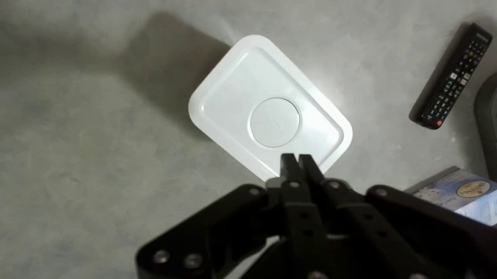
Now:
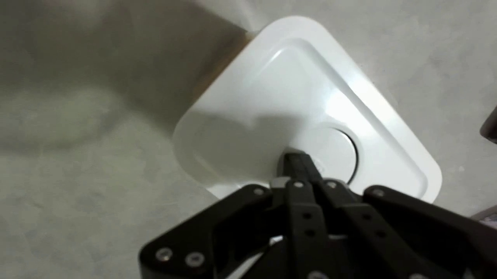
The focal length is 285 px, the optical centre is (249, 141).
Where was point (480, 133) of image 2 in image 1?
[409, 118]
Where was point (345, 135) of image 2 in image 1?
[287, 102]
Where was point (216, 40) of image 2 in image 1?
[207, 53]
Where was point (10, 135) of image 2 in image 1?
[59, 125]
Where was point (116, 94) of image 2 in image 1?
[136, 93]
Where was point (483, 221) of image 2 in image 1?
[422, 190]
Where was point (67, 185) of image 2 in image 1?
[98, 163]
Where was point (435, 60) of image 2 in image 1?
[367, 64]
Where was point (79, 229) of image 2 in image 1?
[105, 200]
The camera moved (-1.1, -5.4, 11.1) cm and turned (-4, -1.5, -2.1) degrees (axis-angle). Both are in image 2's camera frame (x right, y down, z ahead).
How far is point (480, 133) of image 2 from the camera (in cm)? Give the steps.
Match in image 1: (409, 118)
Lens distortion: small
With the camera's turn undone = (409, 118) rotated by (4, 1.5, 2.1) degrees = (421, 103)
Shift in x = 421 - 480 = -59 px
Pixels from centre = 421 - 249 = 172 px
Depth = (focal length * move right - pixels from centre * move ahead) / shift = (285 * (-1.1) - 172 * 11.1) / (-59) = (-313.5 - 1909.2) / (-59) = -2222.7 / (-59) = 37.7 cm
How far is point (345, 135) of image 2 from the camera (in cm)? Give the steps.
Match in image 1: (287, 102)
Lens distortion: small
With the camera's turn undone = (287, 102) rotated by (4, 1.5, 2.1) degrees = (297, 83)
Shift in y = 83 - 135 = -52 px
Pixels from centre = 83 - 141 = -58 px
Depth = (focal length * move down - pixels from centre * move ahead) / shift = (285 * (-5.4) - (-58) * 11.1) / (-52) = (-1539 - (-643.8)) / (-52) = -895.2 / (-52) = 17.2 cm
